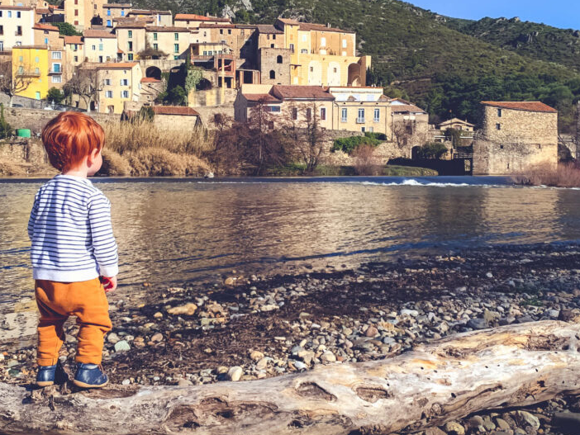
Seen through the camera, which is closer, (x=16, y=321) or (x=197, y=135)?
(x=16, y=321)

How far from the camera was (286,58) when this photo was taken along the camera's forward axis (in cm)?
6690

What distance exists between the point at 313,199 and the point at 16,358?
829 inches

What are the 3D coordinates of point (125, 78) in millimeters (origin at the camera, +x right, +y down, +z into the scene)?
(-17810, -15093, 59232)

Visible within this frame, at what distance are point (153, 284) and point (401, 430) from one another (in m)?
5.48

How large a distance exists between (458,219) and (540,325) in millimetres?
14512

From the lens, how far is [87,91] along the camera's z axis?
58.3 m

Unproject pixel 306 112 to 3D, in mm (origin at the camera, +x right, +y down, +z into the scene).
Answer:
(1598, -10584, 56673)

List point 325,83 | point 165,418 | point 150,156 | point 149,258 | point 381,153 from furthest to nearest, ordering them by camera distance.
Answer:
point 325,83 > point 381,153 > point 150,156 > point 149,258 > point 165,418

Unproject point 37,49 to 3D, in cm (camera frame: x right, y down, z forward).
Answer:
(-2801, -1870, 5990)

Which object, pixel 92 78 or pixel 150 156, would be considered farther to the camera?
pixel 92 78

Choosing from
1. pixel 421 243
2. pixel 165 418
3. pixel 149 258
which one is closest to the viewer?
pixel 165 418

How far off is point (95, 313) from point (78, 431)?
0.69m

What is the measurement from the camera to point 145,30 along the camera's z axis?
220 feet

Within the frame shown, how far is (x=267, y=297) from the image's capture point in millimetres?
7570

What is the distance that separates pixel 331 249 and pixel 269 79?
187 feet

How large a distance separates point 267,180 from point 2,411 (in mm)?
38331

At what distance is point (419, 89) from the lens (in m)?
75.1

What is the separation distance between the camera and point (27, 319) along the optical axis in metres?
6.43

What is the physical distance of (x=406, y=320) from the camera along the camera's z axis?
6.51 meters

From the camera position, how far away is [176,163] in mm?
43788

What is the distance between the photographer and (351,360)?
510cm

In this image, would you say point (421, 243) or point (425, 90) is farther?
point (425, 90)
